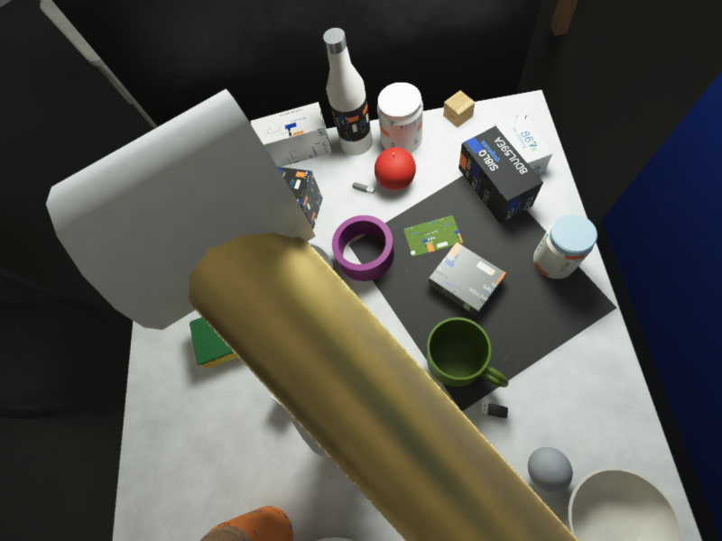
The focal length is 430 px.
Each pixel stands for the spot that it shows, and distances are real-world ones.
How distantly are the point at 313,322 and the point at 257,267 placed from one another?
0.135ft

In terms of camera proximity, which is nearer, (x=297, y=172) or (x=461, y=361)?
(x=461, y=361)

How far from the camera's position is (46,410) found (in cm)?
137.8

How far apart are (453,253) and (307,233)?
1.480 feet

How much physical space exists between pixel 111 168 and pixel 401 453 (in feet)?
0.69

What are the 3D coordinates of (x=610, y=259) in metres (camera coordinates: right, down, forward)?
(0.765, -0.035, 1.321)

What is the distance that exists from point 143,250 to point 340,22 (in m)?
0.70

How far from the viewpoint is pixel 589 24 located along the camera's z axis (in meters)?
1.67

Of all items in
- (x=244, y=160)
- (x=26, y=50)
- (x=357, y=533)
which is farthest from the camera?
(x=26, y=50)

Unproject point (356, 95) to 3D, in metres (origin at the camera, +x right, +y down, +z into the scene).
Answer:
(-0.006, -0.274, 0.672)

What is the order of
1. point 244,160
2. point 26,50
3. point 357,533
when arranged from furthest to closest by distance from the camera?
point 26,50, point 357,533, point 244,160

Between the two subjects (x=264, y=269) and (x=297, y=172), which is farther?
(x=297, y=172)

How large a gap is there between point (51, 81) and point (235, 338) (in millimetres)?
2352

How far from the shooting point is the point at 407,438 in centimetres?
22.7

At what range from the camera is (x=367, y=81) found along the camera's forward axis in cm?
89.3

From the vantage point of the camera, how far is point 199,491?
0.62m

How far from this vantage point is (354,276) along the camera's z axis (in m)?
0.69

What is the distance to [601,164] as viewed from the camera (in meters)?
1.44

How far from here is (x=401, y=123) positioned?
70.7 cm

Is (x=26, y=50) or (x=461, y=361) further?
(x=26, y=50)

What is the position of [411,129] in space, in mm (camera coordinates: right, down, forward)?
(84, -237, 722)

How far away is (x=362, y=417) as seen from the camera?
0.23m

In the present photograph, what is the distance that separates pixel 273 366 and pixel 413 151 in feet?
2.06
